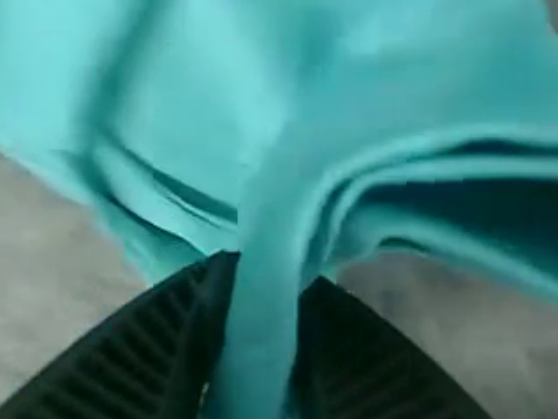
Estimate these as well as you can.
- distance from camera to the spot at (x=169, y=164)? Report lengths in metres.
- 0.204 metres
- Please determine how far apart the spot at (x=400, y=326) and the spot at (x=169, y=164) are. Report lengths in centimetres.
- 8.6 centimetres
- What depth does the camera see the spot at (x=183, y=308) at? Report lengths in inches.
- 4.6 inches
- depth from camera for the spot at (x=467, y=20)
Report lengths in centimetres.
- 18.8 centimetres
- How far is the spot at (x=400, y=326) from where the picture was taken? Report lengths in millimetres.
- 238 millimetres
